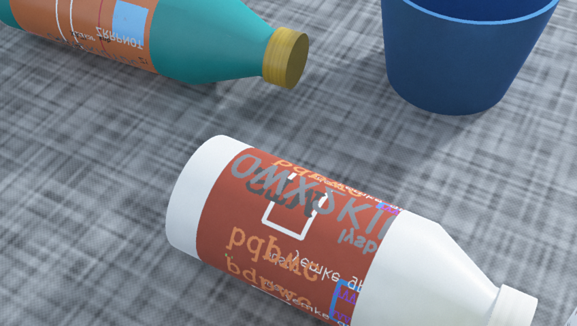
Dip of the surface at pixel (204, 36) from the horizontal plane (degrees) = 54
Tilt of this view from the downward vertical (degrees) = 41
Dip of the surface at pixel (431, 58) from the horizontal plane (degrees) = 81
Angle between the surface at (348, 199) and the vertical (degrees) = 70
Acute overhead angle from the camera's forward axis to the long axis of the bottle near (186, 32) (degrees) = 65
